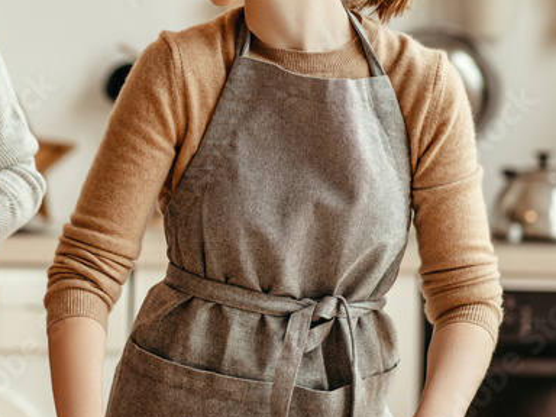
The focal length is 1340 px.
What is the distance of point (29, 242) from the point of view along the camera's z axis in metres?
2.73

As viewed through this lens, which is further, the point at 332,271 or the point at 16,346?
the point at 16,346

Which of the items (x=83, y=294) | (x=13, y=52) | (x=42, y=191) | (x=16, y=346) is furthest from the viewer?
(x=13, y=52)

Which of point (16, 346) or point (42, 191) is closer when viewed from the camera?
point (42, 191)

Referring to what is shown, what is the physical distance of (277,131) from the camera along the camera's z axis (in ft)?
4.68

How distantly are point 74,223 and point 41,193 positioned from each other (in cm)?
25

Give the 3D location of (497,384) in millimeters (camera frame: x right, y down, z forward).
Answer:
(458, 370, 2928)

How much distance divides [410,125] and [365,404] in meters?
0.30

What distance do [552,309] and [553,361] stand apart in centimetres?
12

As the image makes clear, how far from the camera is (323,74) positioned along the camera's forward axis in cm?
145

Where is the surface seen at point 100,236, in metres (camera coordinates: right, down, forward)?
(-0.18, 0.03, 1.35)

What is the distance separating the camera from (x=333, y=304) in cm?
143

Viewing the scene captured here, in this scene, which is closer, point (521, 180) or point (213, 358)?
point (213, 358)

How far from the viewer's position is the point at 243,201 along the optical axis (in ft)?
4.60

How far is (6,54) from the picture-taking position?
3.25 m

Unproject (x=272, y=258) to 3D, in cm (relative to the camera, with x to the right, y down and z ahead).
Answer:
(-1, 5, 141)

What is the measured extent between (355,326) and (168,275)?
0.21 metres

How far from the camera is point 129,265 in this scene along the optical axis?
4.48 feet

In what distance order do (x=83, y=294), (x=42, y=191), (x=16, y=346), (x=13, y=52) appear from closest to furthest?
1. (x=83, y=294)
2. (x=42, y=191)
3. (x=16, y=346)
4. (x=13, y=52)

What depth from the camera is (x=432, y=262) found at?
144 cm

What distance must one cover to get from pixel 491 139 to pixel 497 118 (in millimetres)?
55

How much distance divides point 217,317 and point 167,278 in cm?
10

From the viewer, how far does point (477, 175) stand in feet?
4.81
